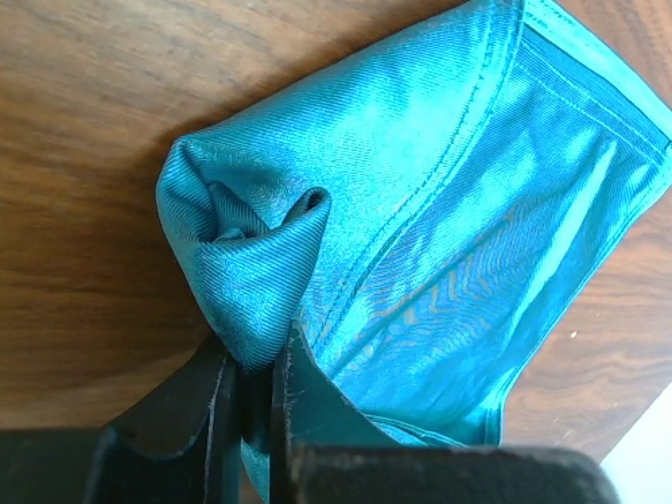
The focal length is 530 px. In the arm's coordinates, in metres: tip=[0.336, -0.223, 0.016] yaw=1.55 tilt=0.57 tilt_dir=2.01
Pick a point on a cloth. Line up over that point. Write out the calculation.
Cloth: pixel (418, 204)
Spot straight below the gripper: (250, 313)
Offset right in the picture ≈ 0.059 m
Offset up in the picture ≈ 0.021 m
Picture right, in the arm's axes = (cos(yaw), sin(yaw)) = (cos(1.55), sin(1.55)) = (0.021, 1.000)
Picture up, in the arm's axes = (-sin(yaw), cos(yaw)) = (-1.000, 0.021)
Move = offset right × picture right + offset up × picture up = 0.059 × (0.021, 1.000) + 0.021 × (-1.000, 0.021) = (-0.020, 0.059) m
New position = tip + move = (0.336, -0.223) + (-0.020, 0.059) = (0.316, -0.164) m
Length of the move = √((-0.020)² + 0.059²) = 0.062 m
Lined up already (within 0.02 m)? 0.062 ≥ 0.02, so no
